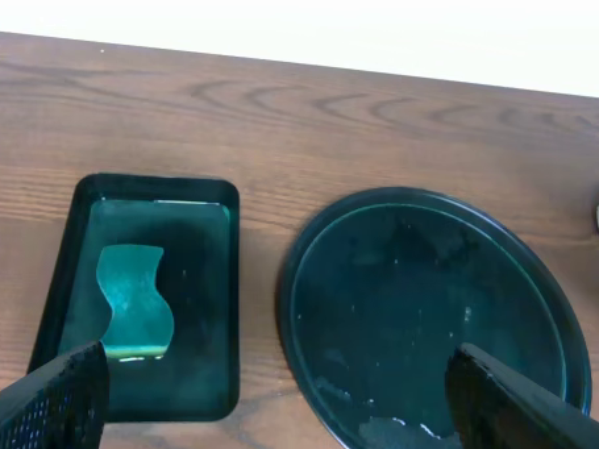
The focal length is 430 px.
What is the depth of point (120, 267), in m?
0.46
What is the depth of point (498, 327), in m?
0.51
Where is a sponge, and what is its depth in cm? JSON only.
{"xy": [133, 300], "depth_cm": 44.3}
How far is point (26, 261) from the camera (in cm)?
46.9
